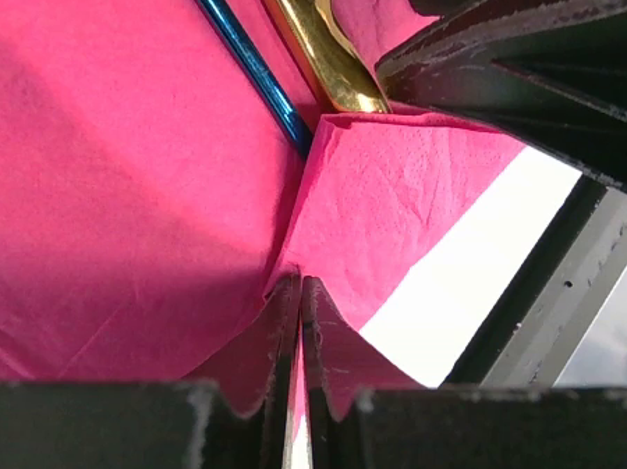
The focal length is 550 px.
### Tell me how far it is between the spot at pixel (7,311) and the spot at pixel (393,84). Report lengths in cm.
9.5 cm.

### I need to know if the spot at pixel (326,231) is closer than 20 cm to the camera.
Yes.

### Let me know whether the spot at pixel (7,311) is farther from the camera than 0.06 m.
Yes.

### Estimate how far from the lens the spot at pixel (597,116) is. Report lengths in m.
0.112 m.

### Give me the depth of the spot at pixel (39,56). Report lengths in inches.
3.4 in.

